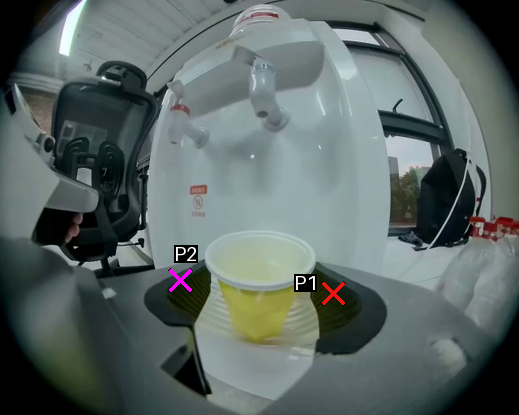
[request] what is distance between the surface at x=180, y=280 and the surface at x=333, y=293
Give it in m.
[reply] 0.078
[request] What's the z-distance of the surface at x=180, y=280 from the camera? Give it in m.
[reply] 0.049
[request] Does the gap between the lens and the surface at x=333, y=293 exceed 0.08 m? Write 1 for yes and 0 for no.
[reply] 0
